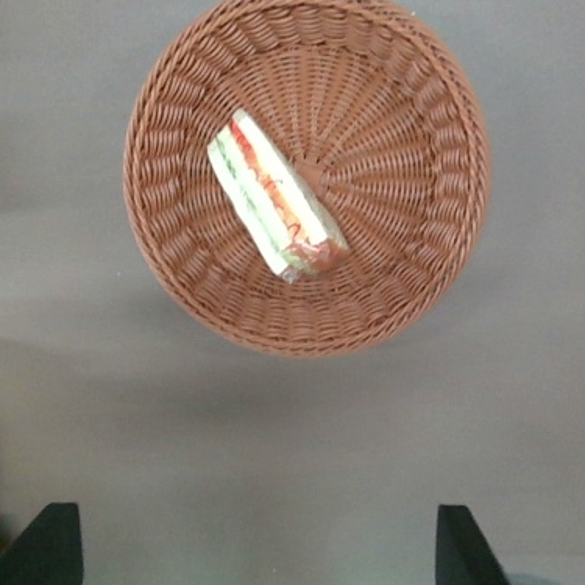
How much distance separates the camera from the basket at (354, 89)? Report lengths in centimeters.
Close to 50.5 cm.
What's the left-right separation from the fingertips to the basket at (354, 89)? Report lengths in centimeters.
Around 5.3 cm right.
Looking at the wrist camera feed, what's the up/down separation between the basket at (354, 89) and the gripper's pointing line? Report lengths in centimeters.
Looks like 18.5 cm up.
